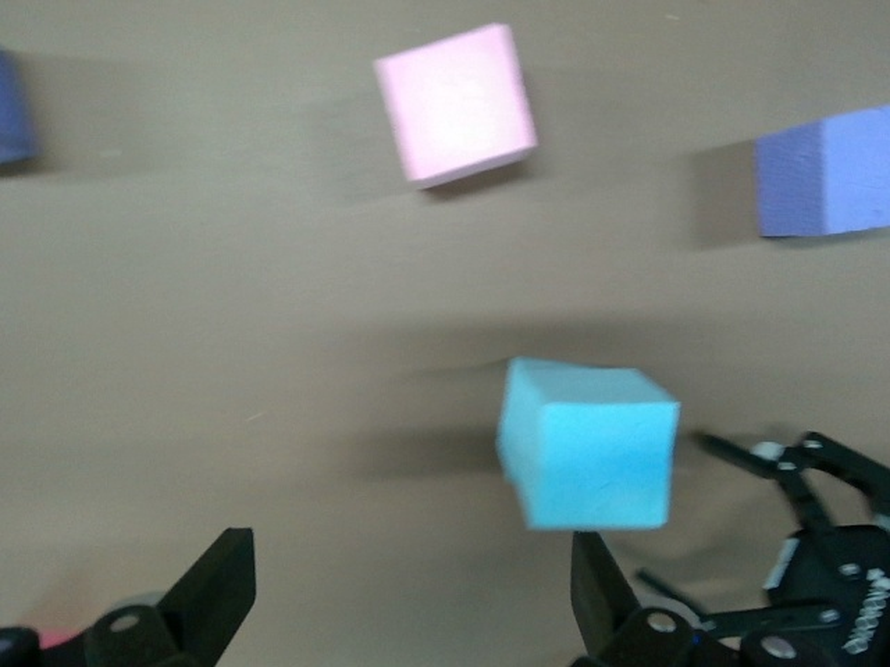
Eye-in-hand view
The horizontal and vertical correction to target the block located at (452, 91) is 1 cm to the right and 17 cm up.
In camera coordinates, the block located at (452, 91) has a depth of 26 cm.
